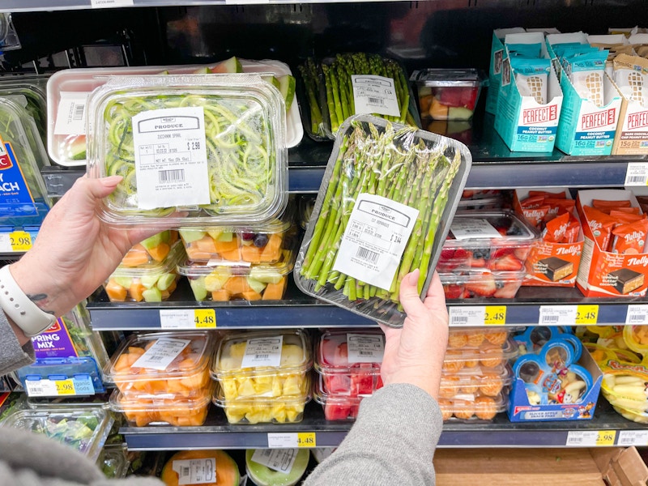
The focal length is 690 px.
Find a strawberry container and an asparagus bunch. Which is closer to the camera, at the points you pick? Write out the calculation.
Strawberry container: at (487, 242), depth ~ 92.3 cm
Asparagus bunch: at (387, 180), depth ~ 79.1 cm
Comparison: 79.1 < 92.3
Answer: asparagus bunch
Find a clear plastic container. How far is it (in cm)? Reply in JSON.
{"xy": [183, 155], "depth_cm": 75.6}
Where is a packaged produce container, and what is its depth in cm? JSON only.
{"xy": [358, 238], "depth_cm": 78.2}
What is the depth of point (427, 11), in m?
1.042
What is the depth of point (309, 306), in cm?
91.3
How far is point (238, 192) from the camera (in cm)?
77.5
